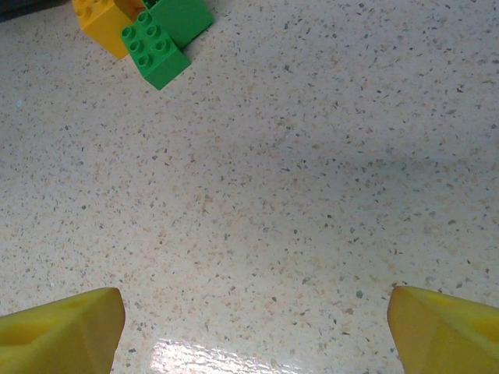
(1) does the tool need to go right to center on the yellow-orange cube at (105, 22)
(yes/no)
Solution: no
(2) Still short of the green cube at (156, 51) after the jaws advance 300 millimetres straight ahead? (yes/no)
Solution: no
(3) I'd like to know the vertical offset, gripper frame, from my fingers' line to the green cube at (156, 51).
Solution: up by 66 millimetres
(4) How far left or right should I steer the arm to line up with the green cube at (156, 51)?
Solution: left by 67 millimetres
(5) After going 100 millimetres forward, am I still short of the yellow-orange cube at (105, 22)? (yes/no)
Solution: yes
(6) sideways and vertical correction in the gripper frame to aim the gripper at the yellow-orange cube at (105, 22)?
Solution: left by 107 millimetres, up by 85 millimetres
